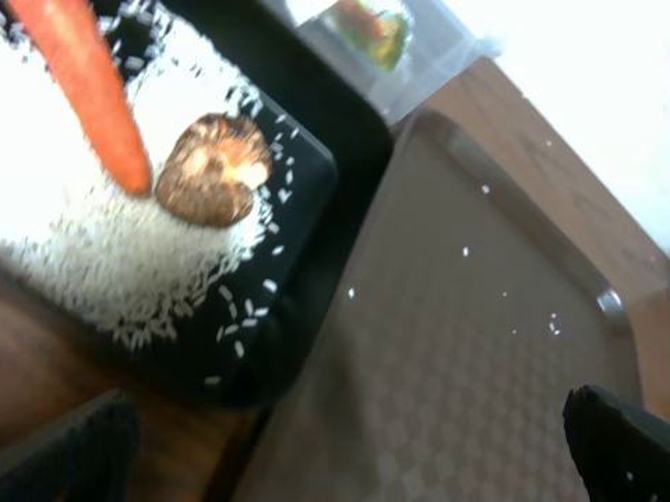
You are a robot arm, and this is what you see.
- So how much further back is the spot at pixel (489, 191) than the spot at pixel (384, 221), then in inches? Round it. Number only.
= 4
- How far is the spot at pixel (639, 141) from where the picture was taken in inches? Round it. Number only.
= 22
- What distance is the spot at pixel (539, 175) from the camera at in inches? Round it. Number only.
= 19
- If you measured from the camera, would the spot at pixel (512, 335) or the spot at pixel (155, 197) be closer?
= spot at pixel (155, 197)
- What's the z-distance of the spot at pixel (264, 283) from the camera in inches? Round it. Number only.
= 8
